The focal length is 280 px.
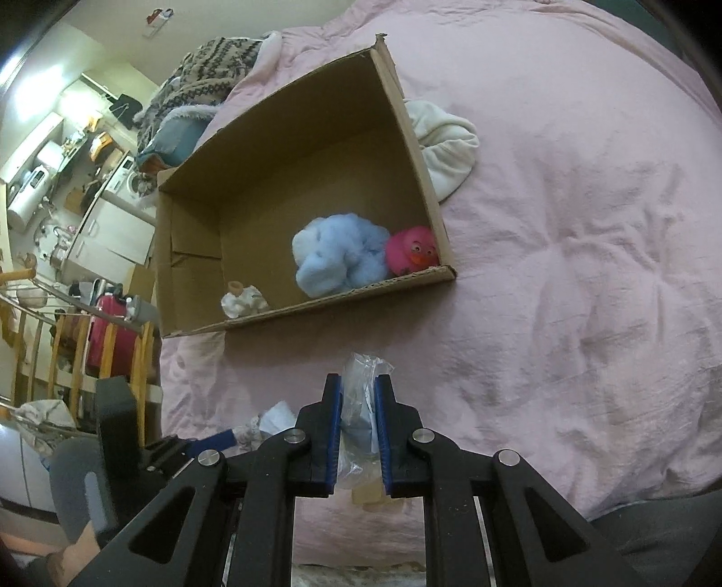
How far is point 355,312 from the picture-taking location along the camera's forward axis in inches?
9.50

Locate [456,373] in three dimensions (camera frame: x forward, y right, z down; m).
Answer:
(0.180, 0.067, 0.042)

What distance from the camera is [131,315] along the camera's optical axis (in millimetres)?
1253

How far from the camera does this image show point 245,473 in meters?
0.065

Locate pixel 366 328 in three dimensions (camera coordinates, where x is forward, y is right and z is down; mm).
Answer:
(230, 6, 13)

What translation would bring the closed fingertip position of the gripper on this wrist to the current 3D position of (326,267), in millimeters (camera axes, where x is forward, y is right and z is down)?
(69, -24, -70)

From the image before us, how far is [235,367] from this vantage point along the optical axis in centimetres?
28.9

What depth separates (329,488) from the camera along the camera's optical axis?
0.065 metres

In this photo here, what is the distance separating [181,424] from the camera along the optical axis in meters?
0.317

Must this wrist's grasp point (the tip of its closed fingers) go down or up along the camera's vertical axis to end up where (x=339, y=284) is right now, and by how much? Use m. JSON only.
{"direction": "up", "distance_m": 0.059}

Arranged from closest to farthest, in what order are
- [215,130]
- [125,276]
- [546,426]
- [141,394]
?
[546,426] < [215,130] < [141,394] < [125,276]

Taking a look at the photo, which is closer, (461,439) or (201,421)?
(461,439)

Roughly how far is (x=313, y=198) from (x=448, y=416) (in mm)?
244

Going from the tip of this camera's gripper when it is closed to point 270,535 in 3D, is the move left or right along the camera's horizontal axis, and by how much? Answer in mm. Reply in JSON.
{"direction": "left", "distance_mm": 19}

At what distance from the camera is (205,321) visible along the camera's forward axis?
0.300m

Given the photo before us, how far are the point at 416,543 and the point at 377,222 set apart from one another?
0.864ft

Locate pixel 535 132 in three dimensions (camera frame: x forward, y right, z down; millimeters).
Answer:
(210, 193, -197)

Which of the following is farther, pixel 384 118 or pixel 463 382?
pixel 384 118

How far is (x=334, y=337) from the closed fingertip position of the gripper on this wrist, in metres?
0.117

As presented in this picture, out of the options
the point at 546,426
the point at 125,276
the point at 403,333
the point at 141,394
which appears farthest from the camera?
the point at 125,276

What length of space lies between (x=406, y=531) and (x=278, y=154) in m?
0.364

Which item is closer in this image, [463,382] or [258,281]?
[463,382]

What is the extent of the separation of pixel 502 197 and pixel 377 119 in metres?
0.145

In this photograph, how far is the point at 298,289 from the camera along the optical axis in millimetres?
279

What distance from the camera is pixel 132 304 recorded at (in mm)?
1280

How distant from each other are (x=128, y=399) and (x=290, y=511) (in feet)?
0.432

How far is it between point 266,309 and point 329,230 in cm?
11.8
